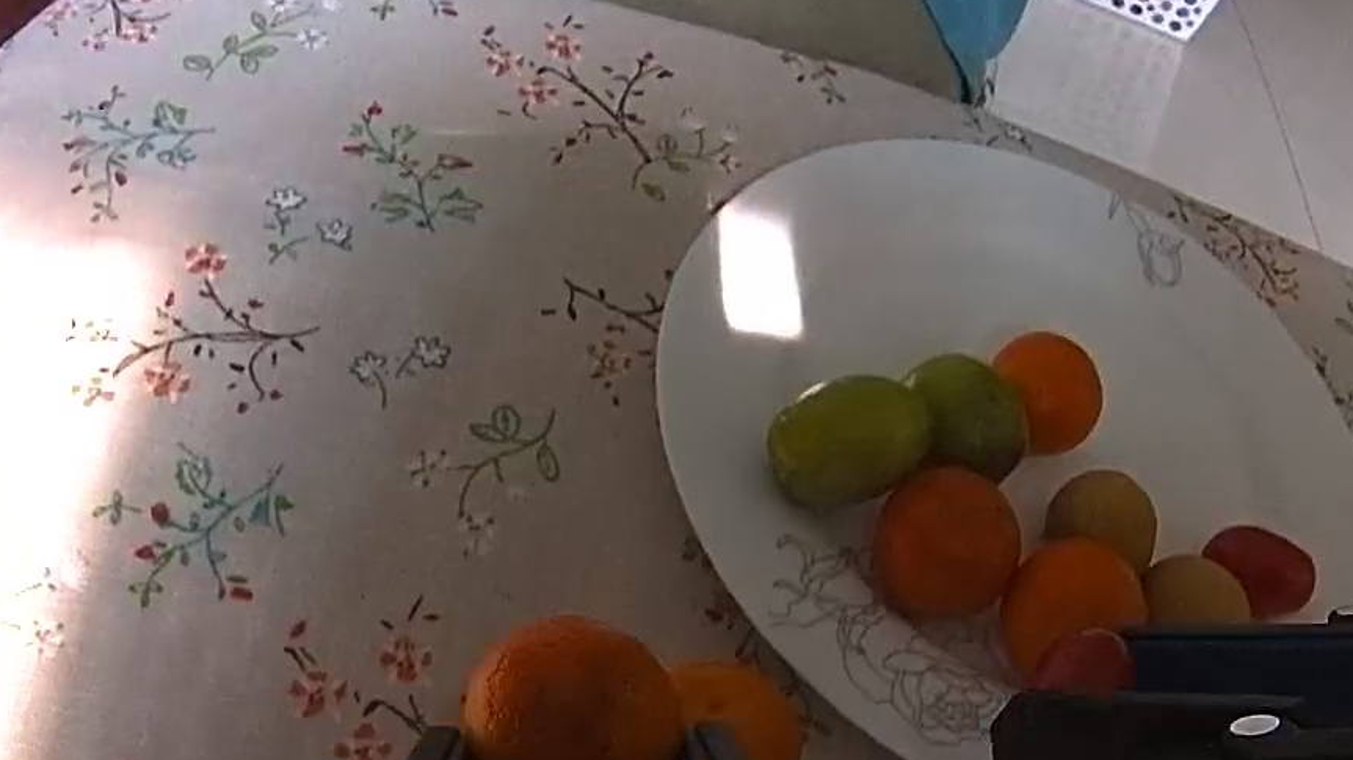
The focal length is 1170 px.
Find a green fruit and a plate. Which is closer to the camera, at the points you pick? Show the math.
Green fruit: pixel (859, 431), depth ≈ 24.1 cm
Plate: pixel (885, 254), depth ≈ 30.6 cm
Depths: 24.1 < 30.6
Closer to the camera: green fruit
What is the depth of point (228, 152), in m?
0.306
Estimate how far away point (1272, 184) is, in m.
1.004
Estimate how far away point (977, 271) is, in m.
0.311
